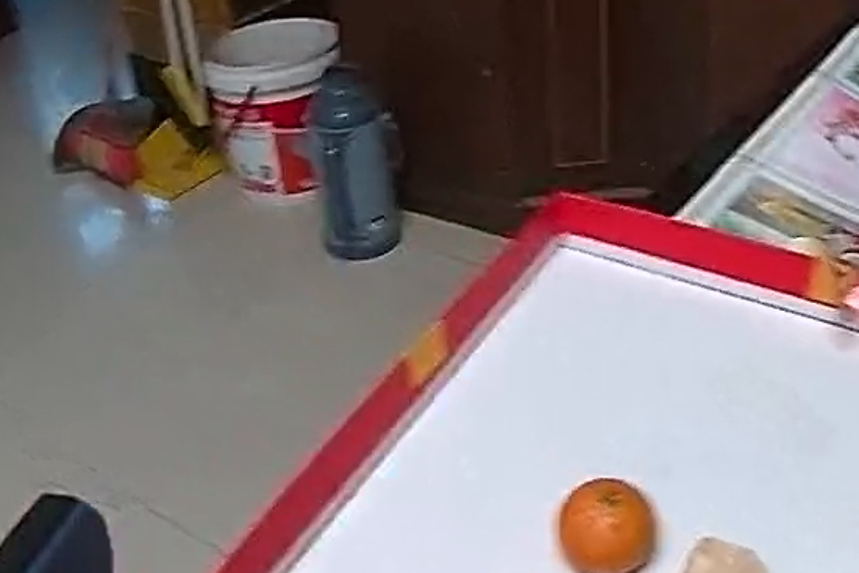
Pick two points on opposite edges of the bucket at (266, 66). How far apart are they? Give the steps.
Real size ≈ 38.2 cm
Edge pixels: (248, 193), (275, 20)
Apparent size = √((275 - 248)² + (193 - 20)²) = 175 px
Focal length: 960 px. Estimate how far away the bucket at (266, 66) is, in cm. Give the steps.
Depth = focal length × real size / apparent size = 960 × 38.2 / 175 = 209.6 cm
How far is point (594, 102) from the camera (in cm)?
176.9
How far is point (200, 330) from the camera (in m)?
1.670
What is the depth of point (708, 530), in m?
0.318
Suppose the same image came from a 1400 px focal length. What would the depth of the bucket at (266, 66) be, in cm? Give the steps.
Depth = focal length × real size / apparent size = 1400 × 38.2 / 175 = 305.6 cm
